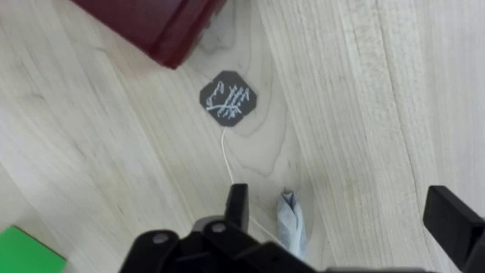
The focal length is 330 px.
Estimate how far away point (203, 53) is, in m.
0.180
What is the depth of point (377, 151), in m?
0.213
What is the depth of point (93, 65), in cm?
17.6
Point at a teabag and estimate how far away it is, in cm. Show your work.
Location: (293, 226)
Endpoints: (276, 226), (304, 223)
Size in pixels = sqrt((304 - 276)^2 + (226 - 223)^2) = 28 px
Real size ≈ 1.9 cm
Depth = focal length * real size / size in pixels = 330 * 1.9 / 28 = 22.4 cm
